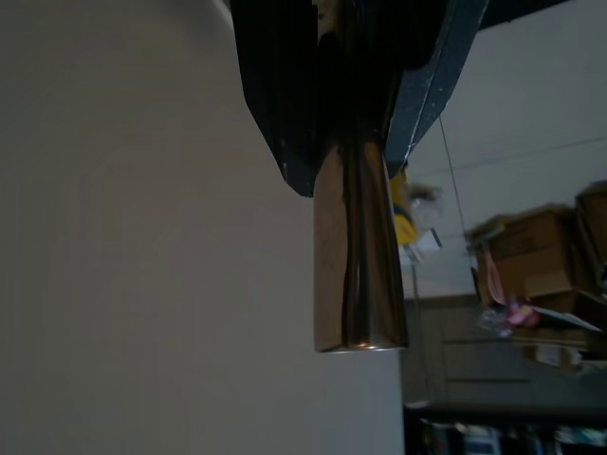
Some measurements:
Compute the depth of the spot at pixel [396, 100] in camera coordinates.
1: 271 millimetres
2: 66 millimetres
3: 169 millimetres
4: 105 millimetres
Answer: 2
From this vantage point, how far off is the spot at pixel [430, 77]?
1: 63 millimetres
2: 116 millimetres
Answer: 1
Is the spot at pixel [423, 78] less than 50 millimetres from the camera?
1: No
2: Yes
Answer: 1
Work out which of the spot at pixel [318, 182] and the spot at pixel [527, 41] is closer to the camera.
1: the spot at pixel [527, 41]
2: the spot at pixel [318, 182]
Answer: 2
What's the camera depth reading for the spot at pixel [405, 81]?
1: 138 millimetres
2: 13 millimetres
3: 29 millimetres
4: 63 millimetres
Answer: 4
